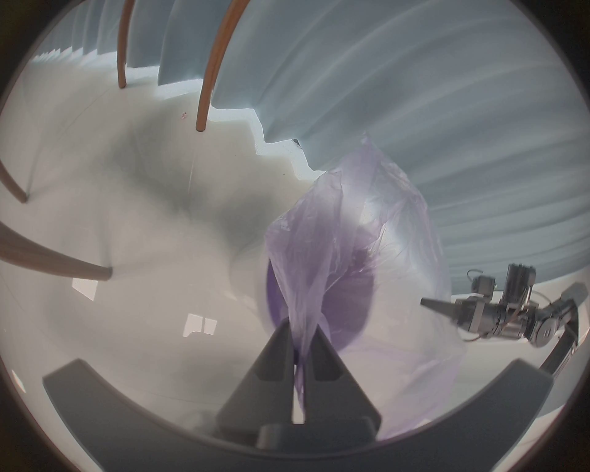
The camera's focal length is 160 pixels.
The spot at (176,240) — depth?
1: 23.5 inches
2: 11.7 inches
2
I wonder if the spot at (304,173) is further away from the camera than the spot at (246,275).
1: No
2: Yes
2
What's the range from the camera to the spot at (173,140)?
1: 25.8 inches
2: 12.2 inches
3: 54.5 inches
2
So is the spot at (230,362) further from the camera than 20 inches, would you say?
1: Yes
2: No
2
Camera distance of the spot at (393,105)?
1: 22.7 inches
2: 10.5 inches
3: 49.2 inches
4: 4.8 inches
2
Is the spot at (224,324) less than 8 inches from the camera?
1: No
2: Yes
1
